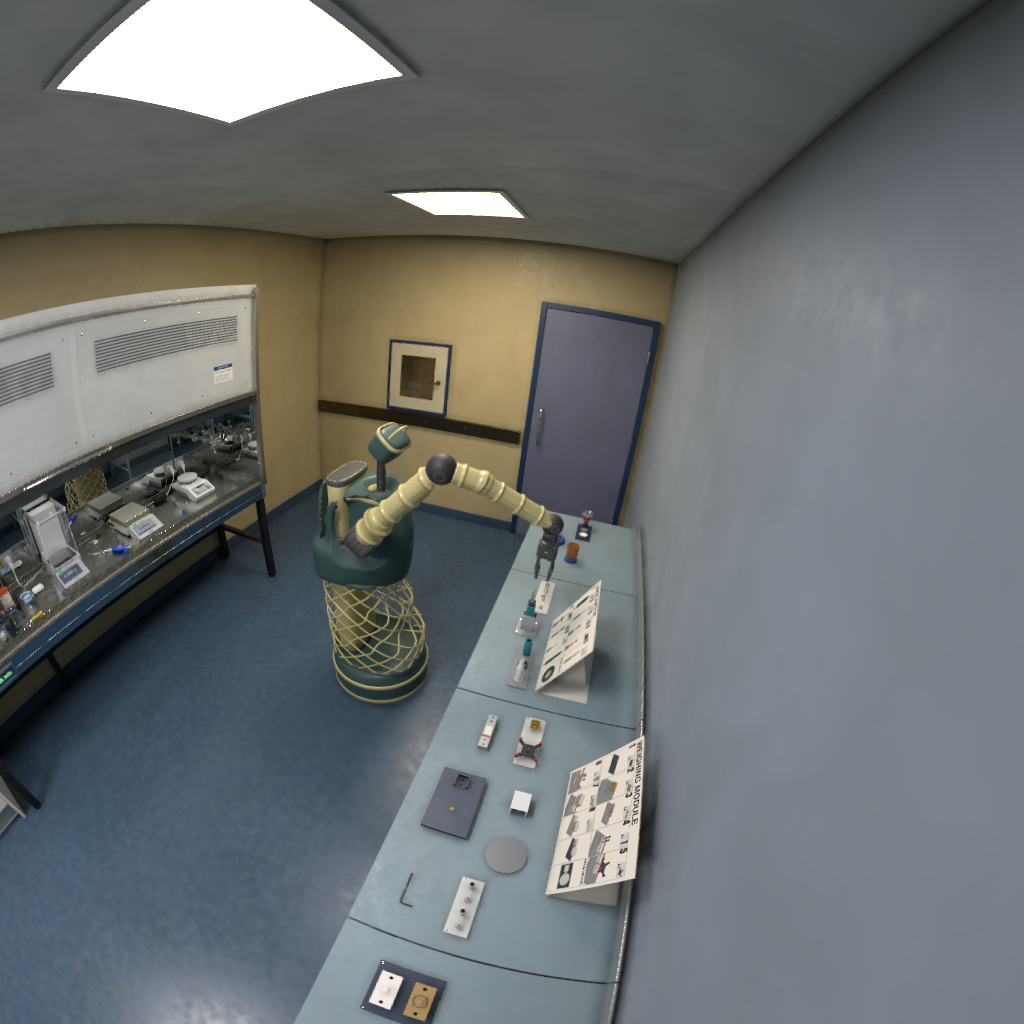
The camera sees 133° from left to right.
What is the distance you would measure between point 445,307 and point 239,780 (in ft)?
11.927

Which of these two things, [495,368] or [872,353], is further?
[495,368]

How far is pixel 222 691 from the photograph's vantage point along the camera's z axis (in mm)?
2023

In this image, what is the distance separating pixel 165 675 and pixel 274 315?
9.480 feet

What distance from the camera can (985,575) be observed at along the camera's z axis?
227 mm

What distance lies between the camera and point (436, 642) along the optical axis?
273.6 cm

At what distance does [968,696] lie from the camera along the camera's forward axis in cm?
21.0

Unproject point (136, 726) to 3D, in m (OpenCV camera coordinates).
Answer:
(-2.089, 1.193, 1.609)

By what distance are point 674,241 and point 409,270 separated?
225.9 cm

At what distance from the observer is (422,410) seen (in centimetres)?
385.5

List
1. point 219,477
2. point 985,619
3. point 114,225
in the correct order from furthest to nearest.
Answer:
point 219,477 > point 114,225 > point 985,619

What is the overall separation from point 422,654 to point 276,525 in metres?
2.243

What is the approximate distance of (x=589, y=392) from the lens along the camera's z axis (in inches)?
134.77

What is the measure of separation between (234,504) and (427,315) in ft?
7.245

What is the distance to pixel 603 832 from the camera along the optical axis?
87.7 centimetres

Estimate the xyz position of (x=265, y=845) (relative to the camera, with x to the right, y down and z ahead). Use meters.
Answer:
(-1.087, 1.471, 1.333)

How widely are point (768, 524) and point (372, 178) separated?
2025 mm

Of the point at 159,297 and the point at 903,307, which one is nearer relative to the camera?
the point at 903,307

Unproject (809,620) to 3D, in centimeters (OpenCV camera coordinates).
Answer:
(45.4, 16.6, 55.3)

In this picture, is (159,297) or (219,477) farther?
(219,477)

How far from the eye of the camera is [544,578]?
2.148 meters

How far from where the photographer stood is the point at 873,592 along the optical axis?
409 millimetres

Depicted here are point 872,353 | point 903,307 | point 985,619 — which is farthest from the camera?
point 872,353
